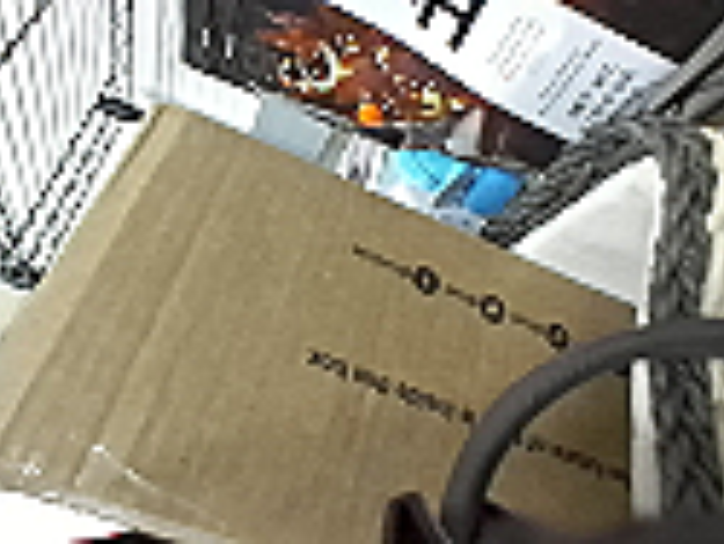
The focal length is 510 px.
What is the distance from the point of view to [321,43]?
325 millimetres

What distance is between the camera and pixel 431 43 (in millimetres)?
307

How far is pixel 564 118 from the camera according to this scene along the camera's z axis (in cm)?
32.6

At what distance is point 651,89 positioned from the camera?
29.7cm

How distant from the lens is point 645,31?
0.900 feet

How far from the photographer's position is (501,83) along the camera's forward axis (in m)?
0.32

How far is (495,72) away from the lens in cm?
31.2
